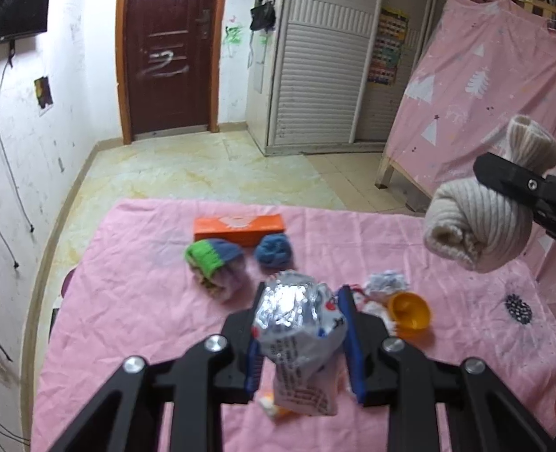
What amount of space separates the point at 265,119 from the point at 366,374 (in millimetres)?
2038

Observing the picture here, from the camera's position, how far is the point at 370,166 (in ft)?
6.986

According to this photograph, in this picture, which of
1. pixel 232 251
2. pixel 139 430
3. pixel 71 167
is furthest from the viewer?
pixel 71 167

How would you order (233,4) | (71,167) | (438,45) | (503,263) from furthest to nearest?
(233,4)
(71,167)
(438,45)
(503,263)

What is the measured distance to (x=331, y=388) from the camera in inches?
3.51

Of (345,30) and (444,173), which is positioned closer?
(444,173)

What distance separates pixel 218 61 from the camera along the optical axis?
1.973m

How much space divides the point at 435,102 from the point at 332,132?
968 mm

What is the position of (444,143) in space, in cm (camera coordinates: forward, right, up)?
(127.9, 91.7, 46.8)

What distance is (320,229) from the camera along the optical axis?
12.15 inches

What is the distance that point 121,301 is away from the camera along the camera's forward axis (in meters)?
0.215

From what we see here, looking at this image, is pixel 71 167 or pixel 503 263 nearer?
pixel 503 263

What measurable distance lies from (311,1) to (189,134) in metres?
1.557

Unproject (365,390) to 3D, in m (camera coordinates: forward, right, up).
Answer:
(0.061, 0.022, -0.044)

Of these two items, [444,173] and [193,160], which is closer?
[444,173]

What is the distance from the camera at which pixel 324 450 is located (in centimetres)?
13.7

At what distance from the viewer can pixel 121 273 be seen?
237mm

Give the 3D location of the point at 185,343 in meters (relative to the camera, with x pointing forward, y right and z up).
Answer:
(0.194, -0.075, -0.092)

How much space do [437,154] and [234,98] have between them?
1.774 m

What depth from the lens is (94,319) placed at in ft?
0.641

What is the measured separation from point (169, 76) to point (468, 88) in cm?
220.9

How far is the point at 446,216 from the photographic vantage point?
129mm

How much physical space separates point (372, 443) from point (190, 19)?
2.526 metres
